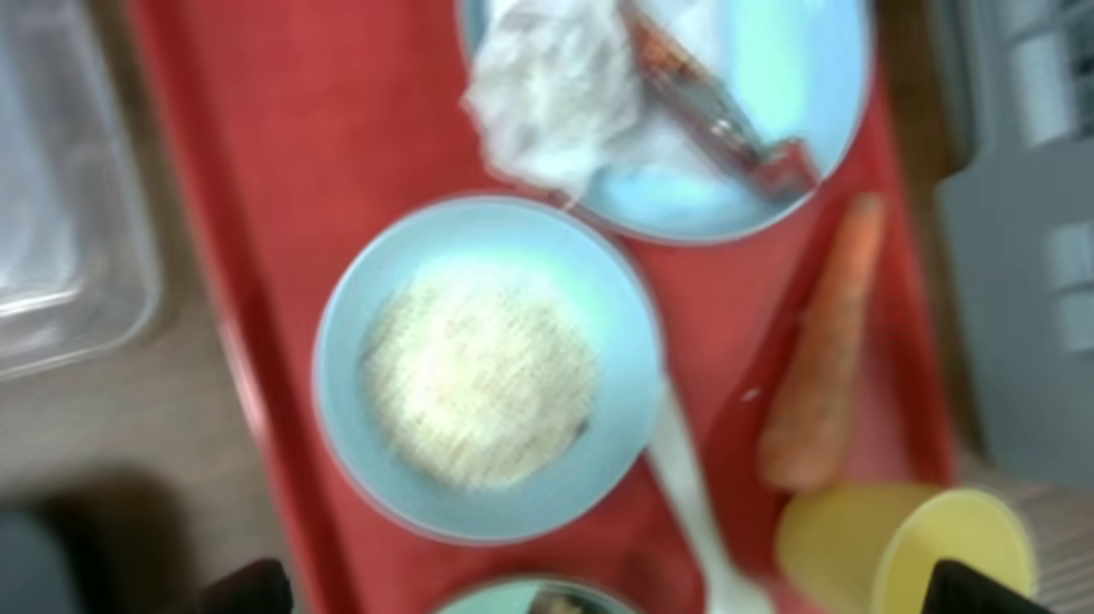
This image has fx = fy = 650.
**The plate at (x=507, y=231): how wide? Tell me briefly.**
Roughly 11.7 centimeters.

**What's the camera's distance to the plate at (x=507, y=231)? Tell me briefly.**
About 23.8 centimeters.

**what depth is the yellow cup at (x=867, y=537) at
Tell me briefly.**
About 24.0 centimeters from the camera.

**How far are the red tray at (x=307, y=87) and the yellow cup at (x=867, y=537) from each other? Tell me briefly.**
It's about 27.1 centimeters.

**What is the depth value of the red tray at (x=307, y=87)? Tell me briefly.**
It's roughly 24.6 centimeters from the lens.

